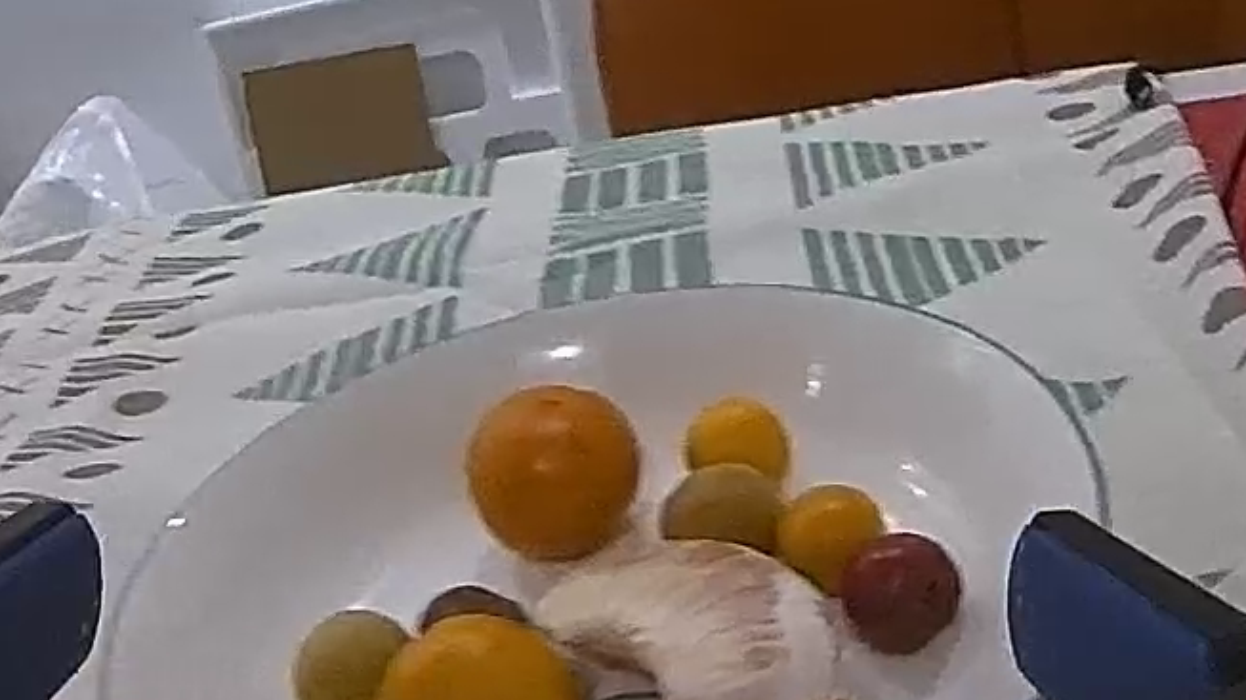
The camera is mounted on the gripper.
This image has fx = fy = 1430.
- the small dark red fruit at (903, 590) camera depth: 10 inches
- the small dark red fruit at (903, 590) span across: 1 inch
